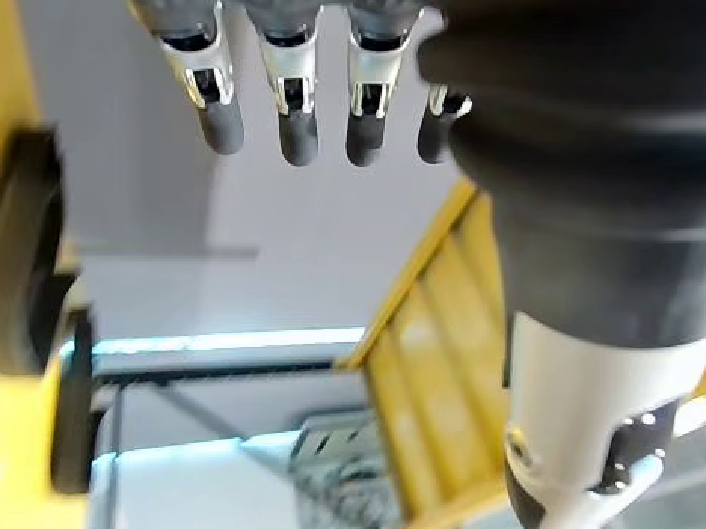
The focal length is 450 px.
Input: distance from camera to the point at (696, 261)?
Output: I'd estimate 6 cm.
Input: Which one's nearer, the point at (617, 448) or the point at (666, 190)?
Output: The point at (666, 190).
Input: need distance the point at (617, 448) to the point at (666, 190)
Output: Best guess: 6 cm.
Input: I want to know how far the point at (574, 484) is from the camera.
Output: Roughly 10 cm from the viewpoint.
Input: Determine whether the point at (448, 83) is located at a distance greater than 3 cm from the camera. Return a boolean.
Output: True
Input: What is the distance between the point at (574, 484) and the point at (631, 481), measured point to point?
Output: Just about 1 cm.
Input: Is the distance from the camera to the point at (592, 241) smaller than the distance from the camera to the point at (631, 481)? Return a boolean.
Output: True
